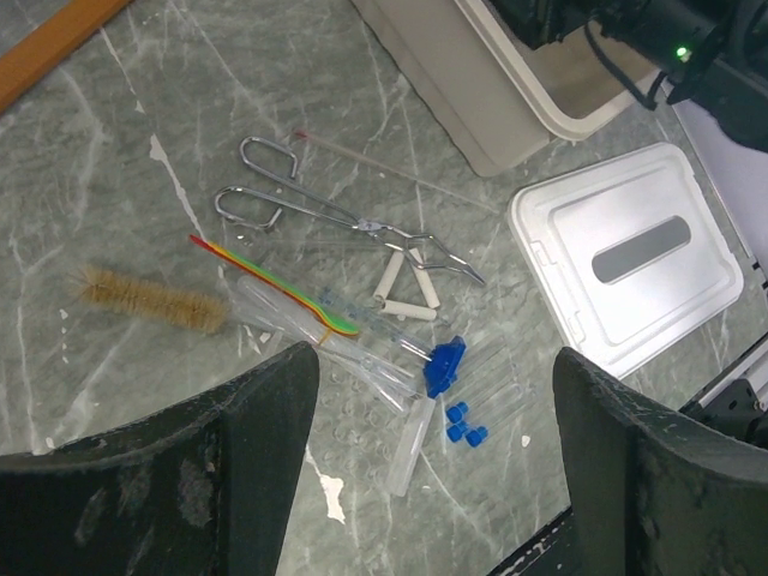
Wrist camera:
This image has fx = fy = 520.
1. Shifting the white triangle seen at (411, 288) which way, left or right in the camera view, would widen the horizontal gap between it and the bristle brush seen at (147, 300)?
right
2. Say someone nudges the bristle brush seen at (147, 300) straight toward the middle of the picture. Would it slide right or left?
right
